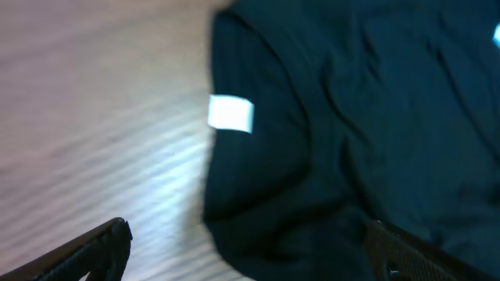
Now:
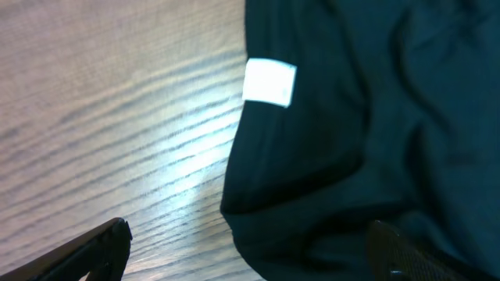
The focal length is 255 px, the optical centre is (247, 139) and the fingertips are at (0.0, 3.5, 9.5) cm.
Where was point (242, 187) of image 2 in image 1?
[217, 200]
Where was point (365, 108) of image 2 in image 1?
[307, 129]
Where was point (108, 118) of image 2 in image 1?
[97, 152]
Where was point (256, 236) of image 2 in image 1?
[232, 237]
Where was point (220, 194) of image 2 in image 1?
[198, 208]
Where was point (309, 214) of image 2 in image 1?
[273, 215]
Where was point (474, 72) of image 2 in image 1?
[380, 98]
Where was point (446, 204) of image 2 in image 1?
[371, 197]
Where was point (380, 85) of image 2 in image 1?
[316, 111]
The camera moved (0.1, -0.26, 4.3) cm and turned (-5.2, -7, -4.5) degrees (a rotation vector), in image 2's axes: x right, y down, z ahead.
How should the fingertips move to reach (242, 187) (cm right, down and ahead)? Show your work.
Same point in image 1: (217, 200)
Lens distortion: small
Corrected for the turn = (217, 200) rotated by (5.2, 7, 4.5) degrees = (245, 174)
Shift in y = 174 - 187 = -13 px
Pixels from centre = 174 - 139 = 35 px
Depth = (focal length * move down - pixels from centre * move ahead) / shift = (255 * (-0.26) - 35 * 4.3) / (-13) = (-66.3 - 150.5) / (-13) = -216.8 / (-13) = 16.7 cm
Right of the camera = (x - centre x) * depth / focal length = (242 - 247) * 16.7 / 255 = -0.3 cm
Down from the camera = (y - centre y) * depth / focal length = (187 - 139) * 16.7 / 255 = 3.1 cm
Offset = (right, down, depth) - fingertips = (-0.3, 3.1, 16.7) - (0.0, 3.5, 9.5) = (-0.3, -0.4, 7.2) cm
Would closing now pinch that exact spot? no
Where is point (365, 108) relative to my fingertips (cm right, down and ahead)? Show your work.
Same point in image 1: (307, 129)
Lens distortion: small
Corrected for the turn = (307, 129) rotated by (5.2, 7, 4.5) degrees = (343, 111)
Shift in x = 343 - 365 = -22 px
Pixels from centre = 343 - 247 = 96 px
Depth = (focal length * move right - pixels from centre * move ahead) / shift = (255 * 0.1 - 96 * 4.3) / (-22) = (25.5 - 412.8) / (-22) = -387.3 / (-22) = 17.6 cm
Right of the camera = (x - centre x) * depth / focal length = (365 - 247) * 17.6 / 255 = 8.1 cm
Down from the camera = (y - centre y) * depth / focal length = (108 - 139) * 17.6 / 255 = -2.1 cm
Offset = (right, down, depth) - fingertips = (8.1, -2.1, 17.6) - (0.0, 3.5, 9.5) = (8.1, -5.6, 8.1) cm
Would closing now pinch that exact spot? no
